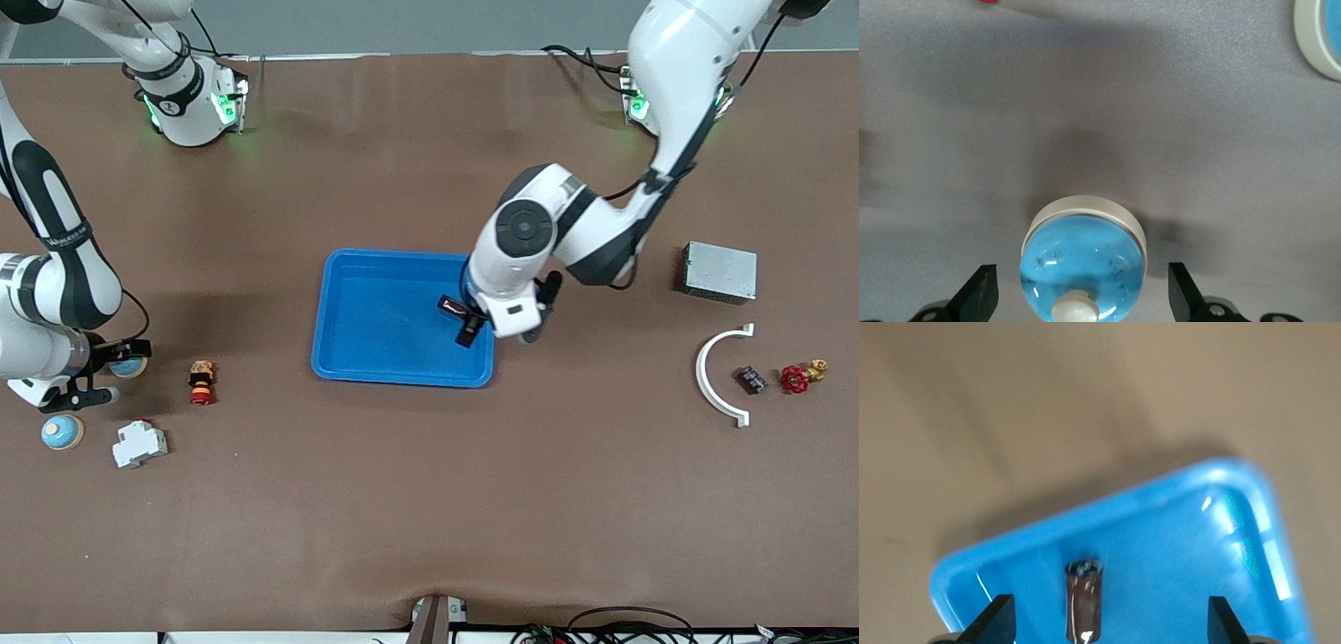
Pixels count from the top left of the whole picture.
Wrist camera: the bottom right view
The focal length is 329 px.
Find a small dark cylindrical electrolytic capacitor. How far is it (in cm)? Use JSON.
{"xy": [1084, 603], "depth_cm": 23.7}
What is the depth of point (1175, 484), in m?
0.209
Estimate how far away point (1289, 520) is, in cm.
24.8
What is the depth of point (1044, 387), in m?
0.228
